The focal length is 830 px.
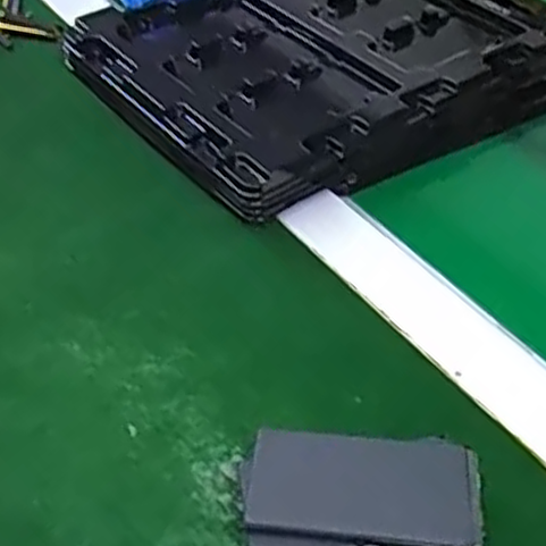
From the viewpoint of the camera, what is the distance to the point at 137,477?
13.74 inches

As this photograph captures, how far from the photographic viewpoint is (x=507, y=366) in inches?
15.41

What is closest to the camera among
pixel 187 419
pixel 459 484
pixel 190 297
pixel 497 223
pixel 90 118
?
pixel 459 484

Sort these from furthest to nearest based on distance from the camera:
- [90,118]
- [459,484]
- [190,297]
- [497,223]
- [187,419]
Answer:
1. [90,118]
2. [497,223]
3. [190,297]
4. [187,419]
5. [459,484]

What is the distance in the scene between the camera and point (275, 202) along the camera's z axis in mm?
451

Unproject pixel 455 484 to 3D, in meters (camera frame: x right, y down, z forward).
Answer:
(0.070, 0.081, 0.320)

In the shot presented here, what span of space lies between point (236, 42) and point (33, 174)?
159mm

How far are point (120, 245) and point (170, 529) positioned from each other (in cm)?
16.6

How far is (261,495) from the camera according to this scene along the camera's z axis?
0.315m

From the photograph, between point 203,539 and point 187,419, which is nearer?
point 203,539

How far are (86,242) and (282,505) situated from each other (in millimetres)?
202

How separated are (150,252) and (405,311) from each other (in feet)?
0.452

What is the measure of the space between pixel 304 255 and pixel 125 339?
105 mm

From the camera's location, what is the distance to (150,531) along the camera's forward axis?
33.1 centimetres

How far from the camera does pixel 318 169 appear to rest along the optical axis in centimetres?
44.9

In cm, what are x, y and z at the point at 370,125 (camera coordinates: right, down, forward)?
(5.6, -8.5, 47.1)

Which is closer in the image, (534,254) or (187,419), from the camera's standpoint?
(187,419)

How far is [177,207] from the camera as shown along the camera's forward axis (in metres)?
0.466

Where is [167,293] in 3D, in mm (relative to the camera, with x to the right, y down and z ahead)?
(-53, 10, 420)

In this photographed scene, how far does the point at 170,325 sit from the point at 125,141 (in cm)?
15.0

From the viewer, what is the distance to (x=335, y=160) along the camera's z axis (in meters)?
0.457

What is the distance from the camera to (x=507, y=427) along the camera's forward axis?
367 mm
